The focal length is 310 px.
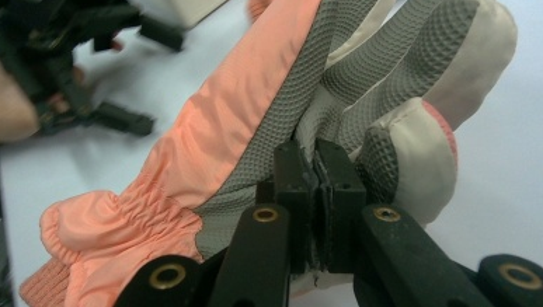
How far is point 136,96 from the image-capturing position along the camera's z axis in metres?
0.279

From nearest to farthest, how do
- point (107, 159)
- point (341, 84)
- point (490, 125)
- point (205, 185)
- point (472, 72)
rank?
1. point (472, 72)
2. point (341, 84)
3. point (205, 185)
4. point (490, 125)
5. point (107, 159)

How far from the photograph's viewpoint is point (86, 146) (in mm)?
265

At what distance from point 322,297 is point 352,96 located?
105 mm

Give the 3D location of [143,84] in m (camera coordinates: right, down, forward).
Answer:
(-0.118, -0.064, 0.284)

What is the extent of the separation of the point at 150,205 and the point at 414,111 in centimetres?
13.8

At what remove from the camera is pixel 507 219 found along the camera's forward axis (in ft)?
0.486

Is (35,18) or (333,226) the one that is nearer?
(333,226)

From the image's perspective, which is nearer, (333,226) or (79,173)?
(333,226)

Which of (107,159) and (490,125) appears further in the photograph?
(107,159)

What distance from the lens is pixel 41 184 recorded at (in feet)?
0.848

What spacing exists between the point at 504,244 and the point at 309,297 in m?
0.099

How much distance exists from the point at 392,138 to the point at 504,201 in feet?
0.397

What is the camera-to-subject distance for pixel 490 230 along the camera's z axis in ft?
0.486

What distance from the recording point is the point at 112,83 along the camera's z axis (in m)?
0.297

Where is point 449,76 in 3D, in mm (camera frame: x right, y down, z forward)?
(47, -20, 78)

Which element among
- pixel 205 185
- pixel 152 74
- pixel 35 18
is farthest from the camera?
pixel 152 74

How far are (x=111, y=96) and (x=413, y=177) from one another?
11.36 inches

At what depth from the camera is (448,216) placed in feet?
0.517

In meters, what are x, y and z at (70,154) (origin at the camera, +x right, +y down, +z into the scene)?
(-0.172, 0.001, 0.266)

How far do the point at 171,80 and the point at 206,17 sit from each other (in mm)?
83

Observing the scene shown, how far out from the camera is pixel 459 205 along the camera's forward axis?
15.8 cm

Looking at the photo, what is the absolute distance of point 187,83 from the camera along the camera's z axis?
0.879ft
